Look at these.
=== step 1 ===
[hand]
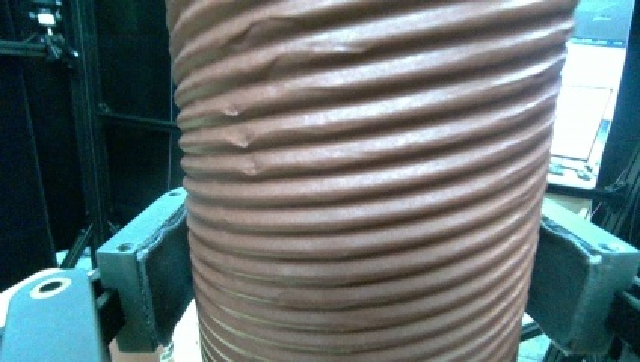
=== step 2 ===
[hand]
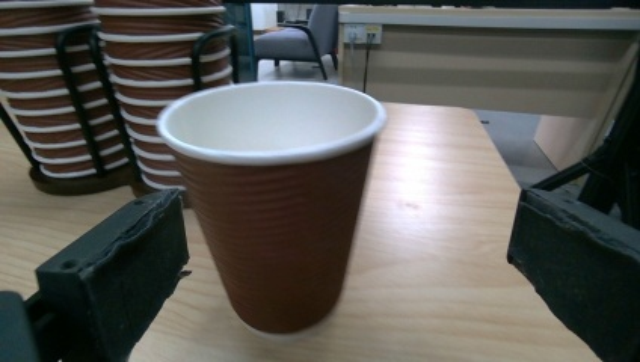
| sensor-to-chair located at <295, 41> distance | 11.5 feet. |
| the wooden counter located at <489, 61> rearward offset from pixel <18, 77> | 4.1 feet. |
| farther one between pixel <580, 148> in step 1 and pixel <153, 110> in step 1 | Pixel <580, 148> in step 1. |
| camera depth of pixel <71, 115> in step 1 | 4.1 feet. |
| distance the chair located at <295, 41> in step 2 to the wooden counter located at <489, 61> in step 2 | 8.1 feet. |
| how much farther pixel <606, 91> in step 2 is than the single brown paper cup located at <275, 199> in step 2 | 4.3 feet. |
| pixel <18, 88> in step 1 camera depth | 3.5 feet. |
